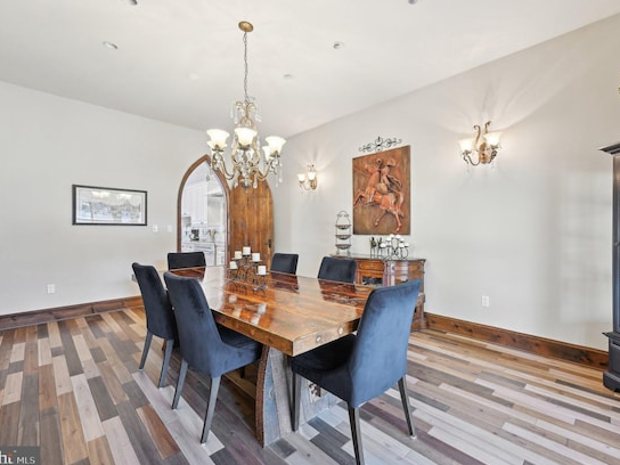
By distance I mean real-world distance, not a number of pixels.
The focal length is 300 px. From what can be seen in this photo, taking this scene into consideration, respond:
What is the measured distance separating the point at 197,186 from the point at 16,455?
6363 millimetres

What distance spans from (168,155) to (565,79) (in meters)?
5.25

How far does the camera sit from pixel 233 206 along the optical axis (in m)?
5.57

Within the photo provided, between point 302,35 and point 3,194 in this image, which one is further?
point 3,194

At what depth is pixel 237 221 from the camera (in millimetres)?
5579

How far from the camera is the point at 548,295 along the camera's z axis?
2687 millimetres

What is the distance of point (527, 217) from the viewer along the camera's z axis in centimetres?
282

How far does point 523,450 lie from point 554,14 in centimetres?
319

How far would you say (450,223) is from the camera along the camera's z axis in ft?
11.1

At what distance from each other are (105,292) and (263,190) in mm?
2978

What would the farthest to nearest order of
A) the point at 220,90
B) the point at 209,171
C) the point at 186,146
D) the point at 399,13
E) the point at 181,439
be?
the point at 209,171, the point at 186,146, the point at 220,90, the point at 399,13, the point at 181,439

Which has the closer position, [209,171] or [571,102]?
[571,102]

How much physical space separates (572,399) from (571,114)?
7.78ft

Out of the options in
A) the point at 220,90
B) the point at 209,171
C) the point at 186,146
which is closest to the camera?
the point at 220,90

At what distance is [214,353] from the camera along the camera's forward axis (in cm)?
175

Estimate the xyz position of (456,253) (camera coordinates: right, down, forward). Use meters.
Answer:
(1.70, 0.24, 3.34)

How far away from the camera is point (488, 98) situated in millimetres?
3053

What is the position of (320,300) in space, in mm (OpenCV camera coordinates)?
(77, 442, 1934)

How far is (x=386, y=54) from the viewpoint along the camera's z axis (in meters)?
2.91

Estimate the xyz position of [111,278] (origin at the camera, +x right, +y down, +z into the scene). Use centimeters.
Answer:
(-289, 67, 452)

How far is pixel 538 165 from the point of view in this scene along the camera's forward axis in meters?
2.74

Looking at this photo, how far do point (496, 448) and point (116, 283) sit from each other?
4900 millimetres

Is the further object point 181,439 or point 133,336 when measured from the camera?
point 133,336
